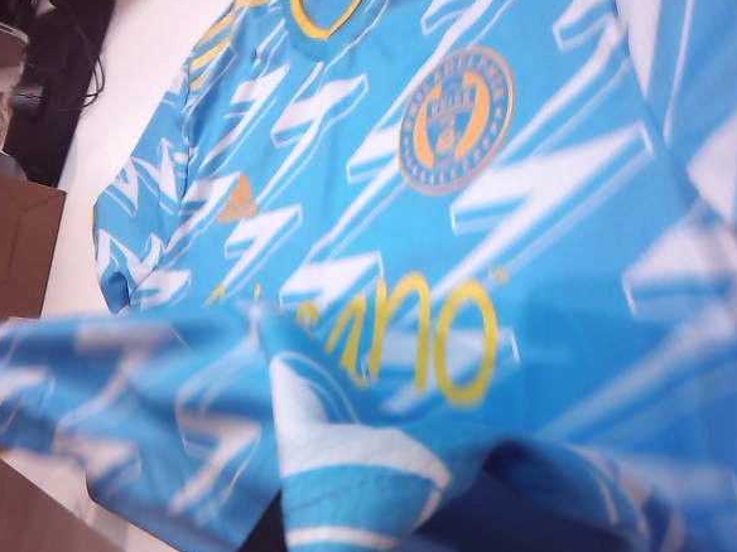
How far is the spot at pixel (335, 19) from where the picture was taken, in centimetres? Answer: 38.9 centimetres
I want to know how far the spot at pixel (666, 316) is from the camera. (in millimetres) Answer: 199 millimetres
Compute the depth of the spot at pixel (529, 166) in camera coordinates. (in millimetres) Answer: 253 millimetres
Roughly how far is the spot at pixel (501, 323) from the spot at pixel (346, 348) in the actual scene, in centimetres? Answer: 9.9 centimetres
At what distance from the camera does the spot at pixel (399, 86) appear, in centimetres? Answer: 32.7 centimetres
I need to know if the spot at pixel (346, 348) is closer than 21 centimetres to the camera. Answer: Nope
